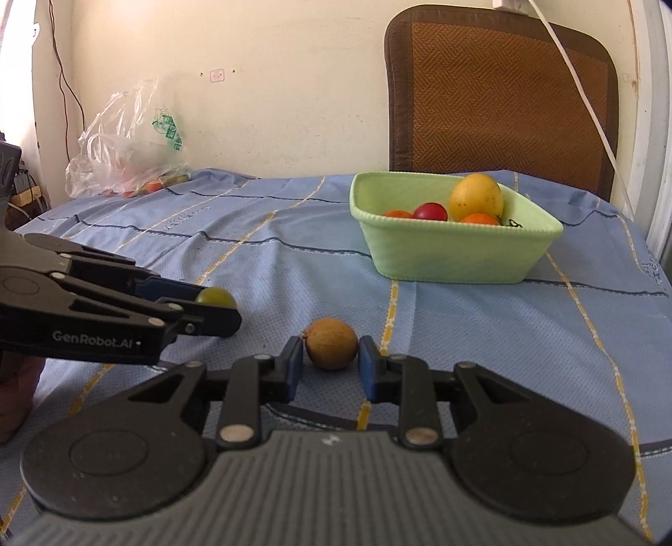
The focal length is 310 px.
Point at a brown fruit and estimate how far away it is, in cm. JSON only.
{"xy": [332, 349], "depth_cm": 13.7}
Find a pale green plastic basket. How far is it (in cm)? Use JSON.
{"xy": [445, 256], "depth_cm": 20.5}
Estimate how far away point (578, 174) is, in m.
0.353
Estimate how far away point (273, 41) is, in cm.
41.5
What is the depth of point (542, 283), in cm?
21.6
